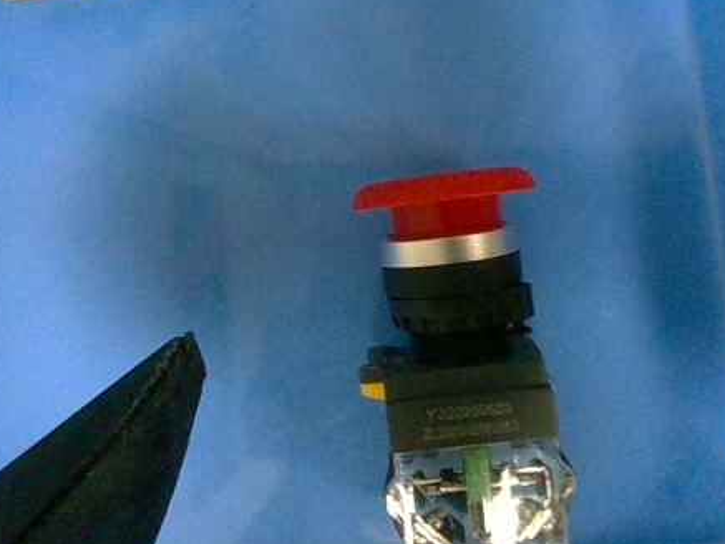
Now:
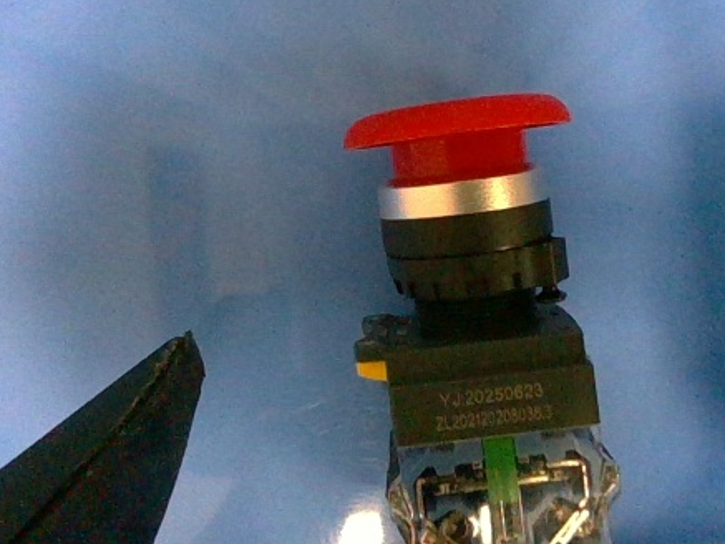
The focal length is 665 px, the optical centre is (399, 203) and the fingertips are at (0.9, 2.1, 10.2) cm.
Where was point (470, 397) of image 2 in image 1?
[451, 412]
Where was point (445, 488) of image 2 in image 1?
[432, 488]
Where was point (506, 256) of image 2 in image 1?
[482, 298]
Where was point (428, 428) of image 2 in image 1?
[418, 438]
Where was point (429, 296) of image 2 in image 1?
[419, 330]
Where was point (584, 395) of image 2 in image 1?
[545, 412]
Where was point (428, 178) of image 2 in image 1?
[420, 234]
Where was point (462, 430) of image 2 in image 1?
[445, 440]
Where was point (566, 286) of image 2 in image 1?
[532, 321]
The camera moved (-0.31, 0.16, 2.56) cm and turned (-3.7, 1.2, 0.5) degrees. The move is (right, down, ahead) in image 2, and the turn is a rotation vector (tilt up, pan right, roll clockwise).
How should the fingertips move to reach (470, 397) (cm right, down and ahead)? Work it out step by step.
In image 1: (451, 412)
Lens distortion: small
Without the rotation = (451, 412) rotated by (3.7, -1.2, -0.5) degrees = (438, 365)
Shift in x = 438 - 470 = -32 px
Pixels from centre = 438 - 399 = 39 px
Depth = (focal length · move right - pixels from centre · move ahead) / shift = (665 · (-0.31) - 39 · 2.56) / (-32) = (-206.15 - 99.84) / (-32) = -305.99 / (-32) = 9.6 cm
Right of the camera = (x - centre x) · depth / focal length = (470 - 399) · 9.6 / 665 = 1.0 cm
Down from the camera = (y - centre y) · depth / focal length = (397 - 203) · 9.6 / 665 = 2.8 cm
Offset = (right, down, depth) - fingertips = (1.0, 2.8, 9.6) - (0.9, 2.1, 10.2) = (0.1, 0.7, -0.6) cm
Between the fingers? yes
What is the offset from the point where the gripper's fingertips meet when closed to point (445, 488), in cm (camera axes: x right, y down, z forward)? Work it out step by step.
In image 1: (432, 488)
Lens distortion: small
Without the rotation = (432, 488) rotated by (3.7, -1.2, -0.5) degrees = (420, 438)
Shift in y = 438 - 488 = -50 px
Pixels from centre = 438 - 203 = 235 px
Depth = (focal length · move down - pixels from centre · move ahead) / shift = (665 · 0.16 - 235 · 2.56) / (-50) = (106.4 - 601.6) / (-50) = -495.2 / (-50) = 9.9 cm
Right of the camera = (x - centre x) · depth / focal length = (445 - 399) · 9.9 / 665 = 0.7 cm
Down from the camera = (y - centre y) · depth / focal length = (488 - 203) · 9.9 / 665 = 4.2 cm
Offset = (right, down, depth) - fingertips = (0.7, 4.2, 9.9) - (0.9, 2.1, 10.2) = (-0.2, 2.1, -0.3) cm
Between the fingers? maybe
